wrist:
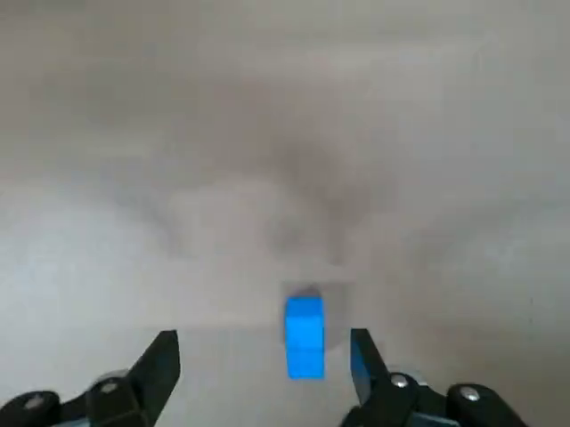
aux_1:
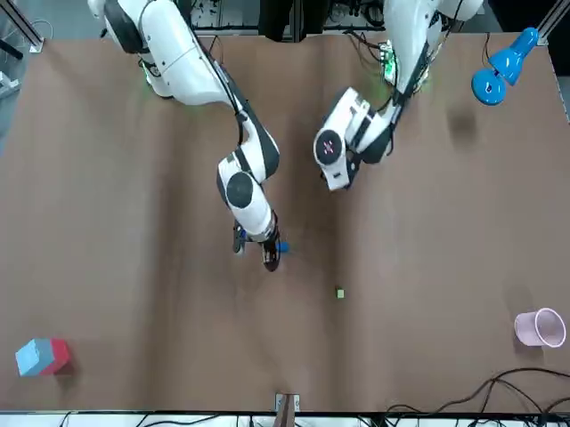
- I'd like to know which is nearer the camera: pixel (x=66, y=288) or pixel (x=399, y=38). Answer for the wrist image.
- pixel (x=399, y=38)
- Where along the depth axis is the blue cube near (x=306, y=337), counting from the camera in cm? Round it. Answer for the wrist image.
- 17 centimeters
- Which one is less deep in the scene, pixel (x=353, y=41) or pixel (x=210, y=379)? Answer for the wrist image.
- pixel (x=353, y=41)
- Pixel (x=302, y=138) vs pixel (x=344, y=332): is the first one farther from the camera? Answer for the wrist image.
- no
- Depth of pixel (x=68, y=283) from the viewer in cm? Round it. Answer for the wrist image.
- 20 centimeters
